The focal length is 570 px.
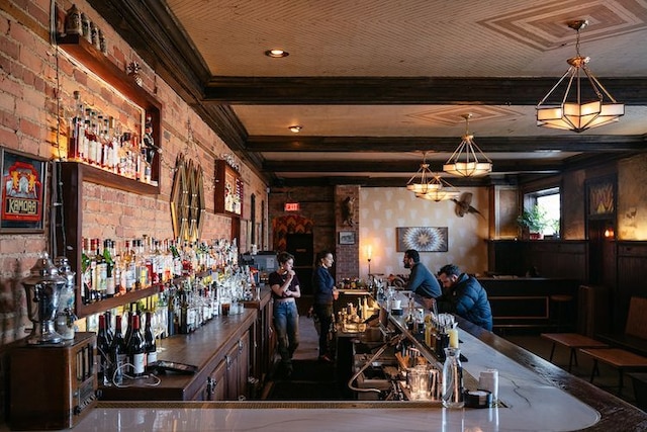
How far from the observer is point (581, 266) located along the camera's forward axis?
11.1m

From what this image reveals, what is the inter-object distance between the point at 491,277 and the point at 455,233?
10.4 feet

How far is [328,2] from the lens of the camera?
3.66m

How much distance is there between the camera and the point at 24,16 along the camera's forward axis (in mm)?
2434

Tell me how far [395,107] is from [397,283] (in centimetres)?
474

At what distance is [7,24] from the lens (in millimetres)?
2309

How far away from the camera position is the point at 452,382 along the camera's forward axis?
8.02ft

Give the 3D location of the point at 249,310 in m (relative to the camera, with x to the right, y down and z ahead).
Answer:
(-0.78, 0.99, 6.02)

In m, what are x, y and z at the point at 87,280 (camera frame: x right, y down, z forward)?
(-1.21, 0.33, 2.95)

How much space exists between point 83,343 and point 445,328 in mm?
2027

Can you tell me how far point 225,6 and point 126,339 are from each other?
7.12ft

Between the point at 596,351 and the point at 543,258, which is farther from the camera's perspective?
the point at 543,258

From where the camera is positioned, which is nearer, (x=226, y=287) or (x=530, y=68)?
(x=530, y=68)

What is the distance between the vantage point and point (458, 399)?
95.4 inches

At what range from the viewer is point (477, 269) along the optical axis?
14836 millimetres

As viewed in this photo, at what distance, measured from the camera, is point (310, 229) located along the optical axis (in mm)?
15828

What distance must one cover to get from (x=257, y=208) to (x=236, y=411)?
1000 centimetres

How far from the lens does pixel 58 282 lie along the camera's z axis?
7.38 feet

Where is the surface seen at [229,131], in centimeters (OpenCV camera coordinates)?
(-119, -108, 726)

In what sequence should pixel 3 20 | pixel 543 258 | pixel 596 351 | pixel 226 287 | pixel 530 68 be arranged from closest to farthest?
pixel 3 20 → pixel 530 68 → pixel 226 287 → pixel 596 351 → pixel 543 258

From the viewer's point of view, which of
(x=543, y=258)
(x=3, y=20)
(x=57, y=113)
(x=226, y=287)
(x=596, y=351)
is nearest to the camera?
(x=3, y=20)

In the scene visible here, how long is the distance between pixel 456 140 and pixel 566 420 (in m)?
6.89
